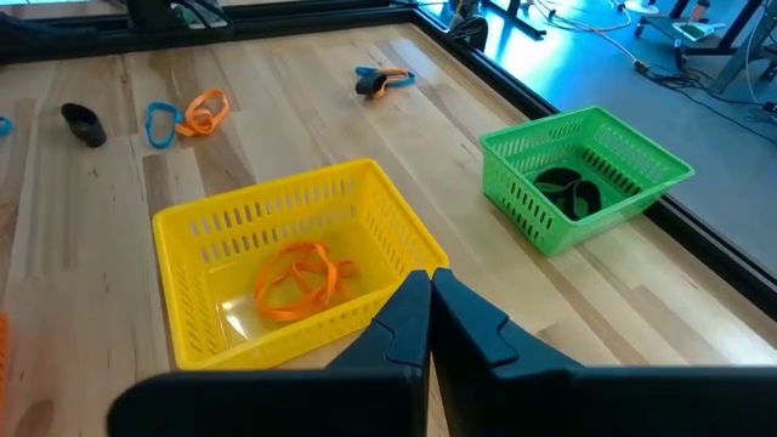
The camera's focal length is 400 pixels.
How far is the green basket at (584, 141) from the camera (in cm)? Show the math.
Real span ≈ 15.1 cm
Opposite edges: (497, 205), (643, 136)
Apparent span = √((643 - 497)² + (205 - 136)²) = 161 px
Distance from the camera = focal length · real span / apparent span = 400 · 15.1 / 161 = 37.5 cm
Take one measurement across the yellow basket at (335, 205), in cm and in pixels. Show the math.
Real span ≈ 15.2 cm
Opposite edges: (166, 300), (429, 233)
Apparent span = √((429 - 166)² + (300 - 233)²) = 271 px
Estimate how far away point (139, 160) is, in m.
0.355
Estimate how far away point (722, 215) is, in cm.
172.0
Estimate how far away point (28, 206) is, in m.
0.307
